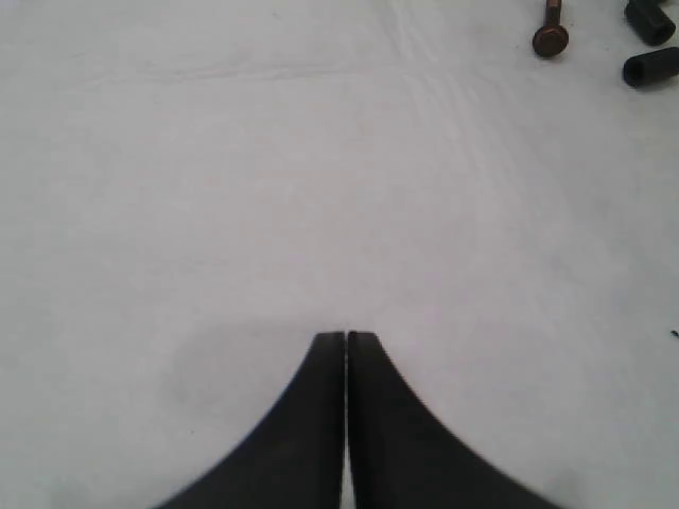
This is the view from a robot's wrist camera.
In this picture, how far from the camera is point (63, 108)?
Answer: 0.276 meters
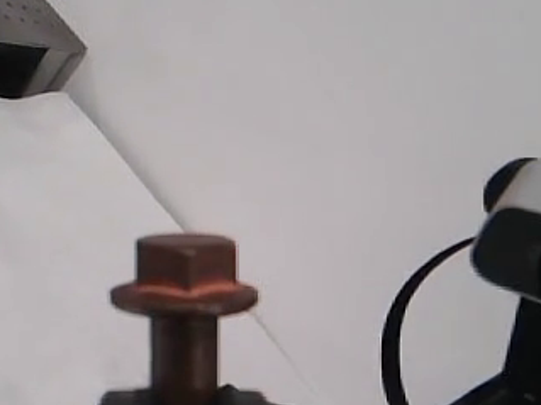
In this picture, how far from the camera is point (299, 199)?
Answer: 0.855 meters
